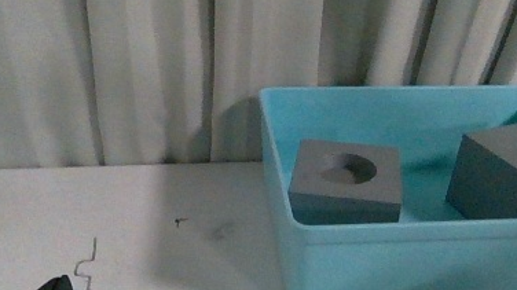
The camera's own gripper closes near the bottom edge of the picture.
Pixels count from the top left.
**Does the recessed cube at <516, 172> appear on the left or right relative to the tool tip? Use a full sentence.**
Relative to the end effector, the recessed cube at <516, 172> falls on the right.

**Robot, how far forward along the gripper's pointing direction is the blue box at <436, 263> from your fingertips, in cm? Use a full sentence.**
Projected onto the approach axis, the distance from the fingertips to the blue box at <436, 263> comes to 23.3 cm.

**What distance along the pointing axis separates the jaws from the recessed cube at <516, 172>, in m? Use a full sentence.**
Measured along the approach axis, the fingertips are short of the recessed cube at <516, 172> by 0.333 m.

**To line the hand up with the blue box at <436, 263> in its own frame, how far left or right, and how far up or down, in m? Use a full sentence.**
The alignment correction needed for the blue box at <436, 263> in the gripper's frame is 0.138 m right and 0.191 m down.

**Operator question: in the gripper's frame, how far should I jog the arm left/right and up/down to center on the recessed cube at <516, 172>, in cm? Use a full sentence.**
The in-plane displacement from the gripper axis to the recessed cube at <516, 172> amounts to 23.6 cm right and 17.2 cm down.

